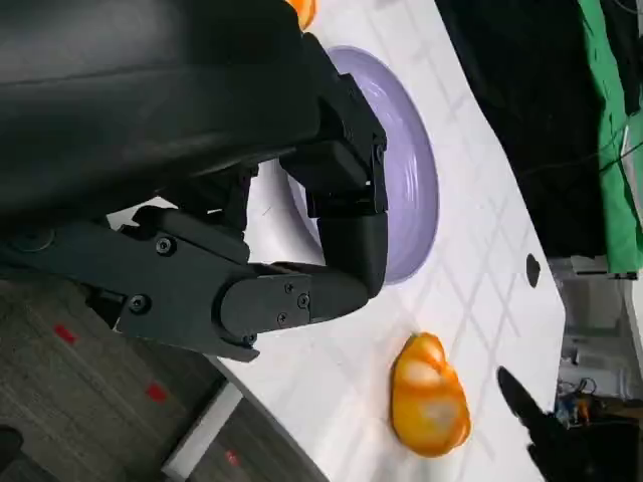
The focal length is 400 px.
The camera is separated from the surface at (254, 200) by 27.1 centimetres.
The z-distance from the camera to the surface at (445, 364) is 36.2 centimetres.
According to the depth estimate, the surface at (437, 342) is 37.3 centimetres from the camera.
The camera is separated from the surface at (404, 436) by 34.2 centimetres.
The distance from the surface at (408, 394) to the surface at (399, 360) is 3.1 centimetres.
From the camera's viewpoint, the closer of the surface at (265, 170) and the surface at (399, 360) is the surface at (265, 170).
